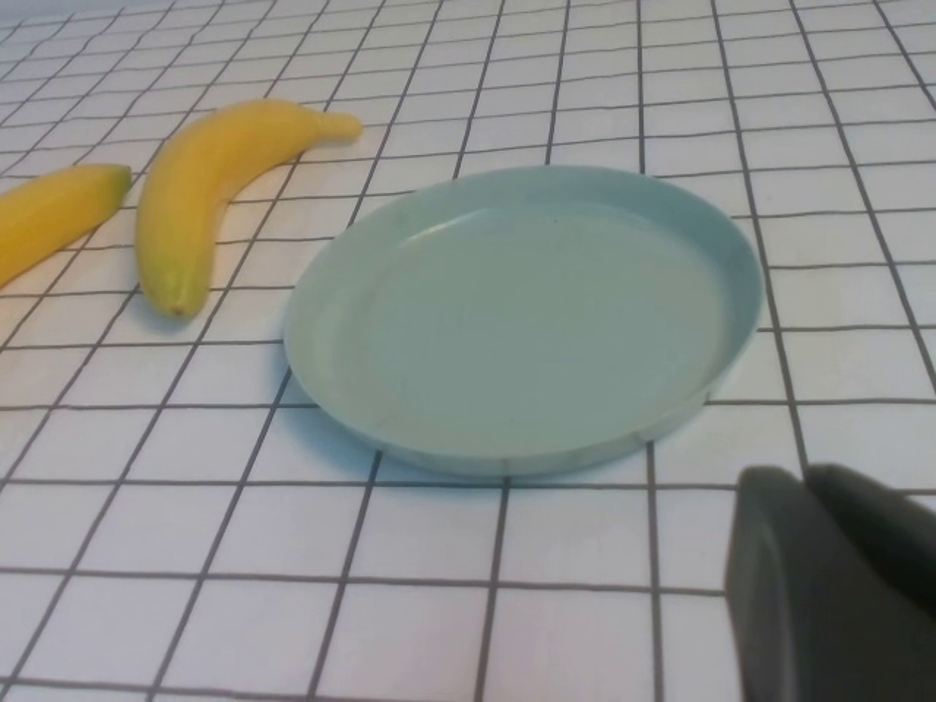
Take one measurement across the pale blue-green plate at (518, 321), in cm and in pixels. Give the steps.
Actual size ≈ 18.6 cm
Edge pixels: (287, 349), (762, 292)
Size in pixels = √((762 - 287)² + (349 - 292)²) = 478 px
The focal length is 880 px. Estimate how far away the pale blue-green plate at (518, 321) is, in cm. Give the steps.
Depth = focal length · actual size / size in pixels = 880 · 18.6 / 478 = 34.2 cm
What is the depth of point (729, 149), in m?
0.458
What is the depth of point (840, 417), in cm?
30.9
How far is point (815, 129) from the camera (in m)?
0.462
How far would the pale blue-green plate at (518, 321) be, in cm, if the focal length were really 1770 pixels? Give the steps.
Depth = focal length · actual size / size in pixels = 1770 · 18.6 / 478 = 68.9 cm
